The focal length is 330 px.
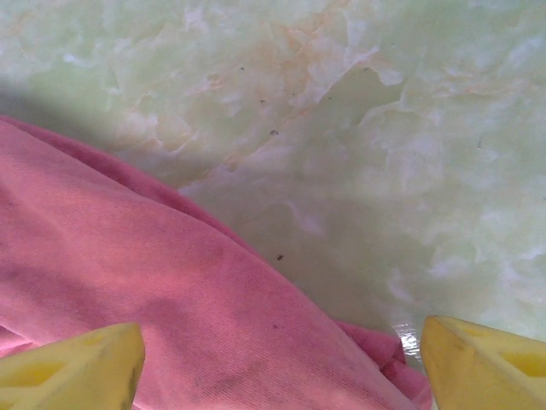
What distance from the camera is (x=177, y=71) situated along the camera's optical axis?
7.70 inches

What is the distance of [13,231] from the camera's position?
0.161 metres

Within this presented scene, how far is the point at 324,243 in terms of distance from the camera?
18.9 cm

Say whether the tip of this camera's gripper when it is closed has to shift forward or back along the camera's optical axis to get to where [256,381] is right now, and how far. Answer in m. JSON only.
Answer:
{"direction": "forward", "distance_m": 0.034}

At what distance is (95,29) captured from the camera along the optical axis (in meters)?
0.200

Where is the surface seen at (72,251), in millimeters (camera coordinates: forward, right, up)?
(157, -97, -22)

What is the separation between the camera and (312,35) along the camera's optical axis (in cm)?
18.8

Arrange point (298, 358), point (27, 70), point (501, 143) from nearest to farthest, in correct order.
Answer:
point (298, 358) → point (501, 143) → point (27, 70)

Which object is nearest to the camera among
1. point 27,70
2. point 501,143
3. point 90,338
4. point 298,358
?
point 90,338

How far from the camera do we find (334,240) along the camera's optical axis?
188 mm

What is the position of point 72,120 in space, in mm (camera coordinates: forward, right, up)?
(202, -124, 52)

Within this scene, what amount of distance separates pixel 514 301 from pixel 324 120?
144mm

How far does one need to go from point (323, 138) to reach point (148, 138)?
10.4cm

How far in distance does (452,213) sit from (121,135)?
19.7 cm

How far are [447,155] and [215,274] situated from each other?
139mm

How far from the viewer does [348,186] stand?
187 mm

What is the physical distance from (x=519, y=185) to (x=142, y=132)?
215 millimetres

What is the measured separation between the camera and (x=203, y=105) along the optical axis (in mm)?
194

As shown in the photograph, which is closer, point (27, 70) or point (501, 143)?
point (501, 143)

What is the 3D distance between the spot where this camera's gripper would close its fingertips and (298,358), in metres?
0.042

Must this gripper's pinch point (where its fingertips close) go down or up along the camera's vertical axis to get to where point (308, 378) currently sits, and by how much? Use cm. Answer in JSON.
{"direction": "down", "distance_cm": 2.9}

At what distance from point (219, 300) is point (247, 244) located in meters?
0.053

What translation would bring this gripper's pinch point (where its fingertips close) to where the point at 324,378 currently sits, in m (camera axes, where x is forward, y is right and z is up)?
(0.032, 0.017, -0.029)

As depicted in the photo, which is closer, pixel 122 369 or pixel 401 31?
pixel 122 369

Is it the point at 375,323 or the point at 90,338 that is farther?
the point at 375,323

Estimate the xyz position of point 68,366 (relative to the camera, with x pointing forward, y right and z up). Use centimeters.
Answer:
(6.8, -4.3, -3.3)

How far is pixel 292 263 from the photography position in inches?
7.50
